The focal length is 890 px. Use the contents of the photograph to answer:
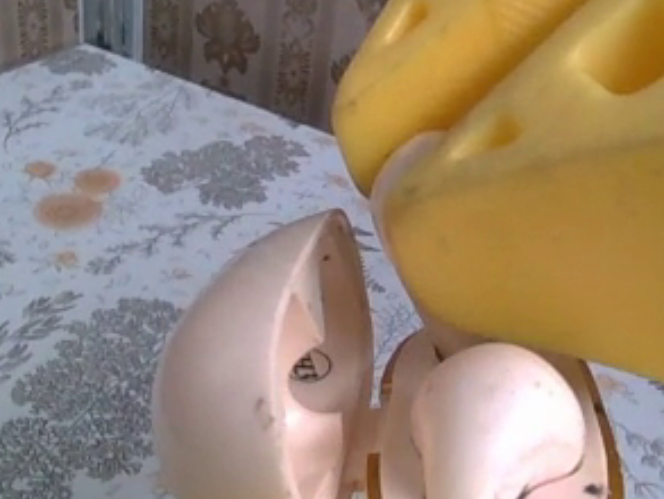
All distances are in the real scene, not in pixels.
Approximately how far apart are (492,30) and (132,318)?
45.0 cm

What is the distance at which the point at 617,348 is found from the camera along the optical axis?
3.04 inches

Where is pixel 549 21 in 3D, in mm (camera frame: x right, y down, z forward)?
(22, -23, 88)

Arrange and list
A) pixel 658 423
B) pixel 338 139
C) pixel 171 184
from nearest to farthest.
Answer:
pixel 338 139, pixel 658 423, pixel 171 184

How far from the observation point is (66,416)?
1.481ft

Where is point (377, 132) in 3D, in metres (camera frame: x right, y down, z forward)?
(0.005, -0.012, 0.094)

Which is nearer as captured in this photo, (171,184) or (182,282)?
(182,282)

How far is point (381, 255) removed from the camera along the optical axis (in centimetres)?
59.6

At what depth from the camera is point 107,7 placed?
33.42 inches

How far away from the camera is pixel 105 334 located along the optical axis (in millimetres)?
503

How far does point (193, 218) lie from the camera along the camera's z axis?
1.994 feet

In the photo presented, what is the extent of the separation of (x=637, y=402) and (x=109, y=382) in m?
0.292

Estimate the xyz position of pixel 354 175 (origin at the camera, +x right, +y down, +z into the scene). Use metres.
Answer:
(0.003, -0.008, 0.097)

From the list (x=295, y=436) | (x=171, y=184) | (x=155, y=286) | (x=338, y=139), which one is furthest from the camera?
(x=171, y=184)

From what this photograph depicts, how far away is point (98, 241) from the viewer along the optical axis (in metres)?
0.573

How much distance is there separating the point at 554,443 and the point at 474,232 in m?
0.019

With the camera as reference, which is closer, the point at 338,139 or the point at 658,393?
the point at 338,139

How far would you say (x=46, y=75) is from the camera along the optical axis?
0.754 metres

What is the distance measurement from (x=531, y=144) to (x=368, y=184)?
0.030m

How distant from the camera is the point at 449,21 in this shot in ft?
0.294

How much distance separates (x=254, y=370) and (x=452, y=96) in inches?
1.57

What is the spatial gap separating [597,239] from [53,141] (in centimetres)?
64.2
